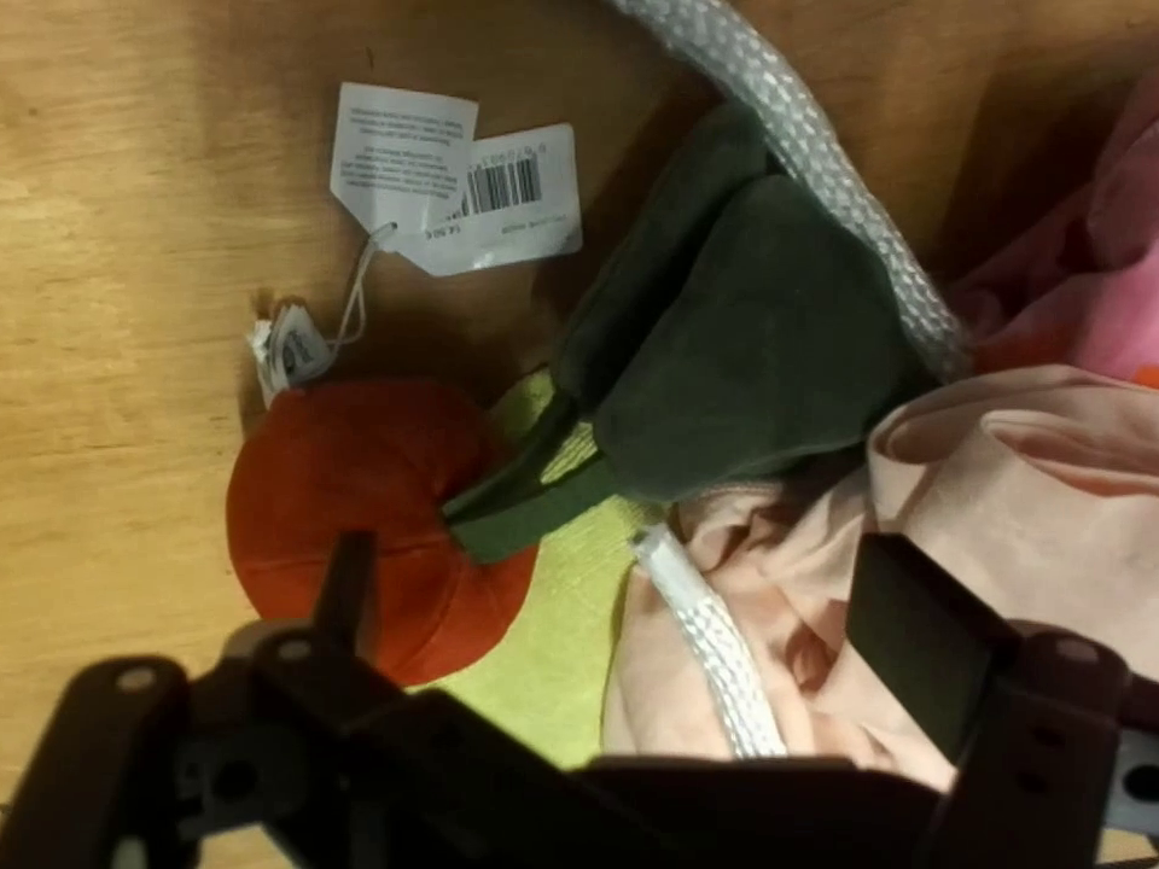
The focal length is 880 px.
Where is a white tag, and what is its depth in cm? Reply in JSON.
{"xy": [401, 128], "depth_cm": 20.8}
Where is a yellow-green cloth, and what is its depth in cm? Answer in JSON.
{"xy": [535, 683], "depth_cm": 28.0}
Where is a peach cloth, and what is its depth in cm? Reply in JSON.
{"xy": [1040, 472], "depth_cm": 16.7}
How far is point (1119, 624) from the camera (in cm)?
17.0
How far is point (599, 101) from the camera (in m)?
0.209
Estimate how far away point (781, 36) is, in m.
0.204
